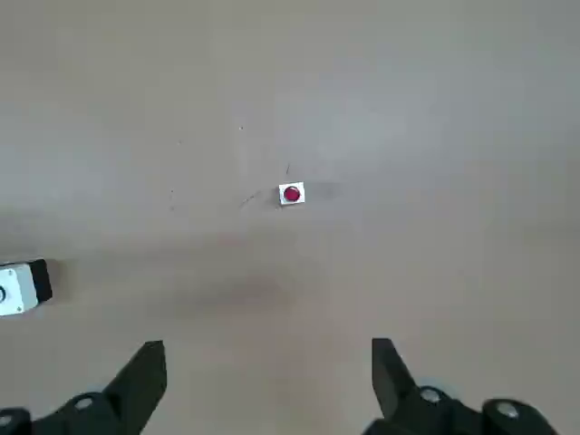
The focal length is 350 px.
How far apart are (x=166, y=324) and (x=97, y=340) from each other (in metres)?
0.128

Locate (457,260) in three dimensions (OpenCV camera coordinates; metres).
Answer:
(0.278, 0.069, 0.584)

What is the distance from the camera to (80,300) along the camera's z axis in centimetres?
60.6

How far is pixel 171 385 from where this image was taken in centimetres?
62.2

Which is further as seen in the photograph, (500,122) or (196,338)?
(196,338)

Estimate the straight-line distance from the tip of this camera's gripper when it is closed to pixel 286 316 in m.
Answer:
0.461

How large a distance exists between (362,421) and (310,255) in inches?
12.56

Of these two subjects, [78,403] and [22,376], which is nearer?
[78,403]

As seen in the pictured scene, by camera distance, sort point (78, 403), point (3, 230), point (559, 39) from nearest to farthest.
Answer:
point (78, 403), point (559, 39), point (3, 230)

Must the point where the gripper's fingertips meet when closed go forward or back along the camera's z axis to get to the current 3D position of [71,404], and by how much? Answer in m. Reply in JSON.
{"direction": "back", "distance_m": 0.057}

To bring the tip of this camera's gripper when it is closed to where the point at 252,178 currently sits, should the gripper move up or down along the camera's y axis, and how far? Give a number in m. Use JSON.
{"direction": "up", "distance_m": 0.120}

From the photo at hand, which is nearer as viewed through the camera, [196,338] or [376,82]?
[376,82]

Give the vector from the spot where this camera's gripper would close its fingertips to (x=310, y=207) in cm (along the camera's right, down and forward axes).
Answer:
(4.0, -7.4, 42.3)

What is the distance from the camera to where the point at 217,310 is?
604 millimetres

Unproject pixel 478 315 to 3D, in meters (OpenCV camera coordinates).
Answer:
(0.321, 0.165, 0.595)

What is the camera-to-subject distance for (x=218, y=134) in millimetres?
566

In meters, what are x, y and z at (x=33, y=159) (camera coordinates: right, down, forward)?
(-0.428, -0.098, 0.577)

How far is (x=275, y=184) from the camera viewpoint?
0.575 m

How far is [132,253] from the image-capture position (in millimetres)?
594

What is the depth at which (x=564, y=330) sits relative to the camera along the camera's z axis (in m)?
0.595

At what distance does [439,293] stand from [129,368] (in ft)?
1.869

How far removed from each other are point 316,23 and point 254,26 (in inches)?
3.84

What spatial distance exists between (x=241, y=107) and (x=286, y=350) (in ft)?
1.366

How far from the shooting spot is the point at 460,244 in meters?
0.581

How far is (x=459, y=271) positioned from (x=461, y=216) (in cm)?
9.4

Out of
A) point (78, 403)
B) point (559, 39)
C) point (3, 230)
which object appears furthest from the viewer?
point (3, 230)

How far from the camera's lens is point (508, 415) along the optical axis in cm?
8.6
